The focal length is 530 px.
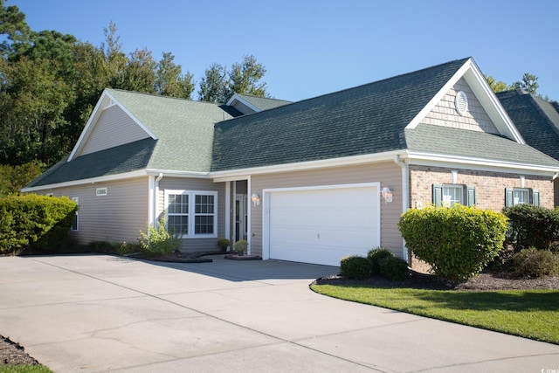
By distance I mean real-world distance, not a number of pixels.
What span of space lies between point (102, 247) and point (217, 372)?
17.0m

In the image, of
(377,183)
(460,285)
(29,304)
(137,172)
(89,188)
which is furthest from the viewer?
(89,188)

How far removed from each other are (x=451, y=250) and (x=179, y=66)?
129 ft

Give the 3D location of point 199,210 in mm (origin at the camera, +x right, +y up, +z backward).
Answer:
(-3067, -938, -20281)

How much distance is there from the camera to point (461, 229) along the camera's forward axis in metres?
11.0

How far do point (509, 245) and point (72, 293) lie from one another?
11.8 m

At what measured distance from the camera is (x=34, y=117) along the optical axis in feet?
121

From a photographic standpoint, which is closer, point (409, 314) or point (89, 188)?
point (409, 314)

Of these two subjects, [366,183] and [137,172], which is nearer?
[366,183]

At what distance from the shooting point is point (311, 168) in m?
15.8

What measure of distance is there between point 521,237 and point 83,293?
1139 cm

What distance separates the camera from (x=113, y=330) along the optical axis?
24.7ft

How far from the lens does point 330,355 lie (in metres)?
6.45

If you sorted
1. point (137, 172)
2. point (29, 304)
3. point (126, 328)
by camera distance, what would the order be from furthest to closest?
point (137, 172)
point (29, 304)
point (126, 328)

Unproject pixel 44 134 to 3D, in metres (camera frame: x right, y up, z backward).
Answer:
(-17.52, 3.90, -39.34)

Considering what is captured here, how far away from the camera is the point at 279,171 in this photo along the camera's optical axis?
670 inches

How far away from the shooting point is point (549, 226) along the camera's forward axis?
569 inches

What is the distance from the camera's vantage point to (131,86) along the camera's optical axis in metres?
39.5

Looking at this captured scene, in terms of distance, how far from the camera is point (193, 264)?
16625 millimetres

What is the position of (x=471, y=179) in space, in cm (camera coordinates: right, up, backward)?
(544, 20, -1499)

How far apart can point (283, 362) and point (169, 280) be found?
7.15 meters

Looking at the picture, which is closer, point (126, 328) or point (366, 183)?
point (126, 328)

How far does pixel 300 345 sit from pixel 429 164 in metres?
8.24
